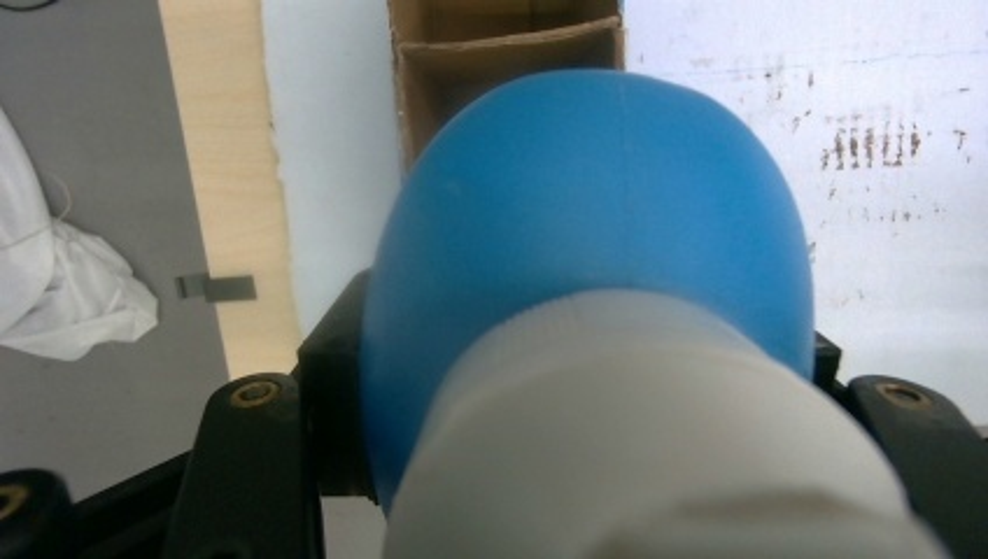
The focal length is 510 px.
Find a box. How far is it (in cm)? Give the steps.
Pixel: (502, 52)
Opposite edges: (397, 84), (620, 64)
Size in pixels = sqrt((620 - 397)^2 + (84 - 64)^2) = 224 px
Physical size ≈ 9.7 cm
Distance = focal length * physical size / size in pixels = 510 * 9.7 / 224 = 22.1 cm
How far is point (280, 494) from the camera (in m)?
0.065
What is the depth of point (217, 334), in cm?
114.4
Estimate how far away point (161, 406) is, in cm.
119.2
